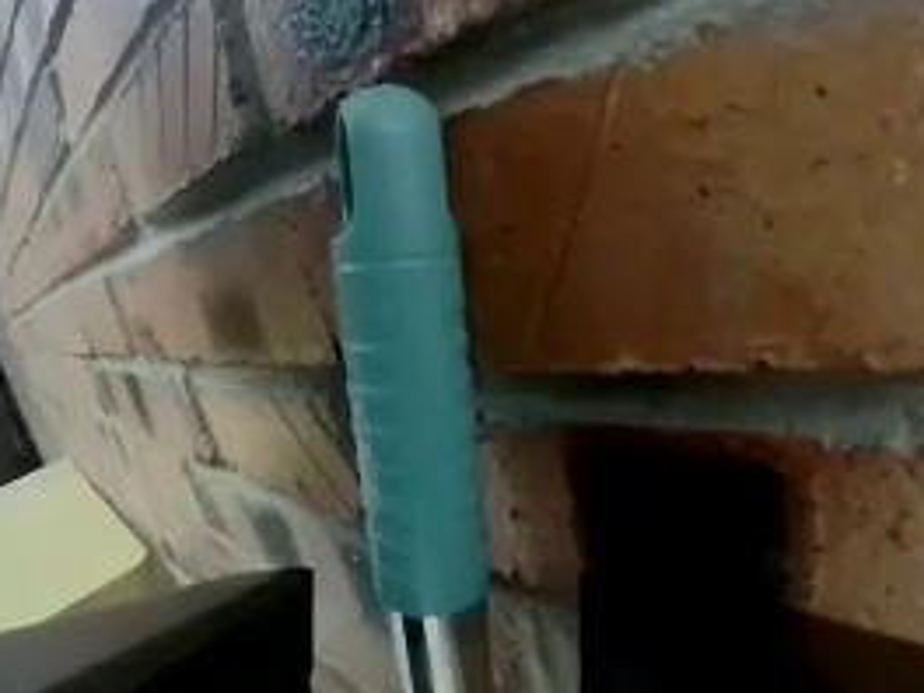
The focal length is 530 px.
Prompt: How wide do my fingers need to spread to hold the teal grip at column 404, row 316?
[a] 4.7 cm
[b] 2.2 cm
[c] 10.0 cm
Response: [b] 2.2 cm

